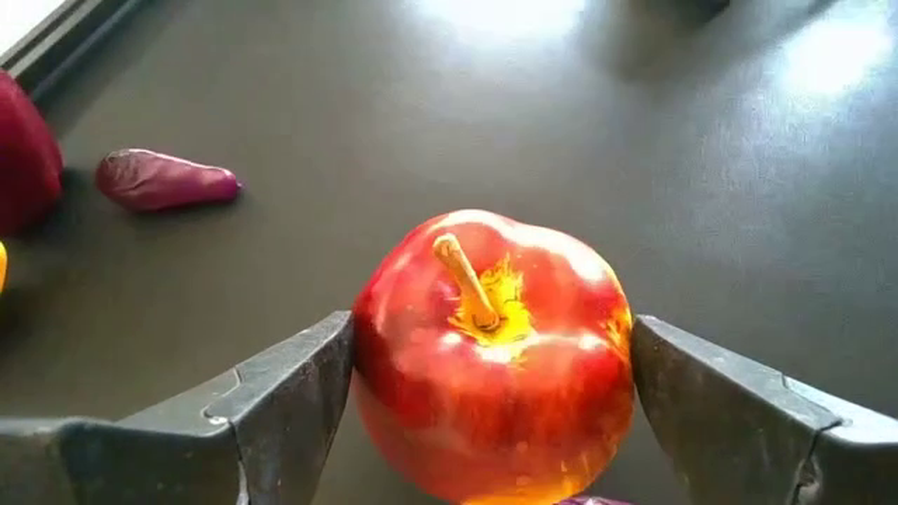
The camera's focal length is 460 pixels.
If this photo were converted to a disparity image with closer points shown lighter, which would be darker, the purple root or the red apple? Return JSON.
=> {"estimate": "the purple root"}
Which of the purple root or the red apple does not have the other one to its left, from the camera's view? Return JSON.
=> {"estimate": "the purple root"}
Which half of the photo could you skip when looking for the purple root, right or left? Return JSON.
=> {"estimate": "right"}
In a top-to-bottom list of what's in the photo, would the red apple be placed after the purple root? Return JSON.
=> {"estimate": "yes"}
